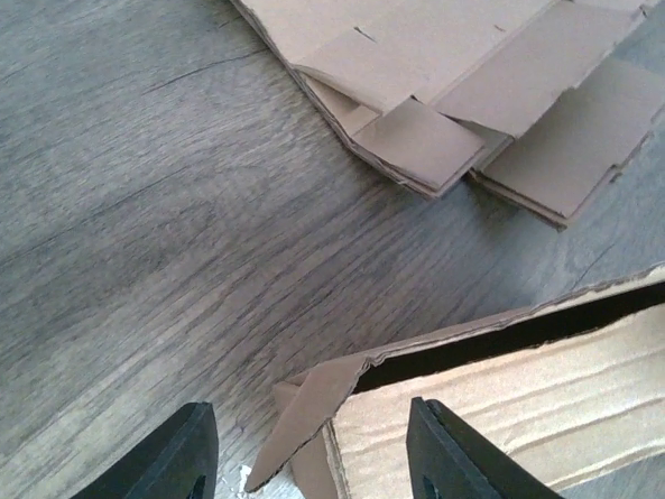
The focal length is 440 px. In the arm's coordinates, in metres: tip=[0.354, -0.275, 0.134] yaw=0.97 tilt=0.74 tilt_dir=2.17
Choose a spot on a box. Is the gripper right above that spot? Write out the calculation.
Box: at (511, 370)
Where the gripper would land: (231, 400)
Offset right in the image ≈ 0.082 m
Offset up in the image ≈ 0.013 m
Image right, in the arm's axes = (cos(yaw), sin(yaw)) = (cos(0.97), sin(0.97)) = (0.565, 0.825)
Image up, in the arm's axes = (-sin(yaw), cos(yaw)) = (-0.825, 0.565)
Move = offset right × image right + offset up × image up = 0.082 × (0.565, 0.825) + 0.013 × (-0.825, 0.565) = (0.036, 0.075) m
Goal = tip + move = (0.354, -0.275) + (0.036, 0.075) = (0.390, -0.200) m
Distance to move = √(0.036² + 0.075²) = 0.083 m
Lined up (within 0.02 m)? 0.083 ≥ 0.02, so no
